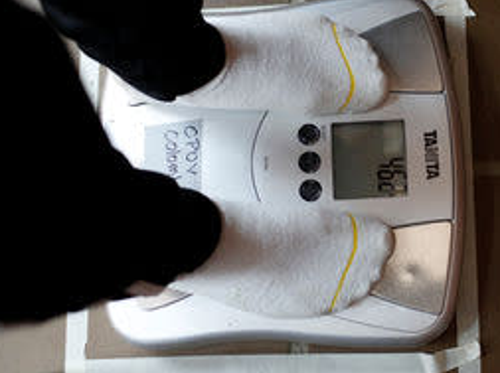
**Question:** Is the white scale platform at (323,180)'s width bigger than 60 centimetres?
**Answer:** no

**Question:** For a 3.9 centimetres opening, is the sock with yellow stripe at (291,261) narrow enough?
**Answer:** no

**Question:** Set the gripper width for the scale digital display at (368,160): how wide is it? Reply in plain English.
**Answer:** Maybe 6.9 centimetres.

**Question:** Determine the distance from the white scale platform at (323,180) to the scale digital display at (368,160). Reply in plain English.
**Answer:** Approximately 4.2 centimetres.

